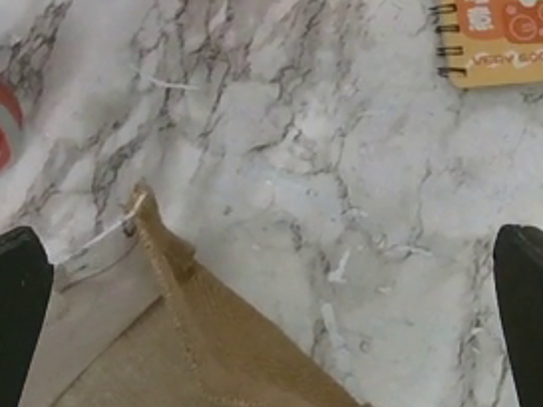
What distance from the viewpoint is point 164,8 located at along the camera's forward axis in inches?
16.93

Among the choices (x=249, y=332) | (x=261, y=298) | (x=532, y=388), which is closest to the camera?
(x=532, y=388)

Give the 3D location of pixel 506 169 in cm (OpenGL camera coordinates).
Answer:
(12.7, 1.8, -41.5)

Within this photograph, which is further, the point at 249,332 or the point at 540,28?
the point at 540,28

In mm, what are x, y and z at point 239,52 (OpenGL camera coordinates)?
(-17, 83, -426)

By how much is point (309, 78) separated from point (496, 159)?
0.363 ft

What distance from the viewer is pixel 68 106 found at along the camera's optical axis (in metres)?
0.42

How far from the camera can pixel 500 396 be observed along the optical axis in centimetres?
39.5

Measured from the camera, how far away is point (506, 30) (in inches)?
16.38

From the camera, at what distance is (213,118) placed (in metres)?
0.42

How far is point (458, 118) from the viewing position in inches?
16.52

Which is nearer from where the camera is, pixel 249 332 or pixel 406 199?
pixel 249 332

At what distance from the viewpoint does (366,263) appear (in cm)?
40.6

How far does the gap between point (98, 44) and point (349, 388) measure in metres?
0.23

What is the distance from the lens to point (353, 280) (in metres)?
0.41

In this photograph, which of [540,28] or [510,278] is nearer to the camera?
[510,278]

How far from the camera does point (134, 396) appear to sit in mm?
394

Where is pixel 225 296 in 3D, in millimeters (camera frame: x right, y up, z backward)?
(-23, -47, -400)

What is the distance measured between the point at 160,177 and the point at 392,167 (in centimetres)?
12.3

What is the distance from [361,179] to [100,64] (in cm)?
15.4

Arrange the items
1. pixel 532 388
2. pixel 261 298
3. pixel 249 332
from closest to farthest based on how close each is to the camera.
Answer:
pixel 532 388 → pixel 249 332 → pixel 261 298

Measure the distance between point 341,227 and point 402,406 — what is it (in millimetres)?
95
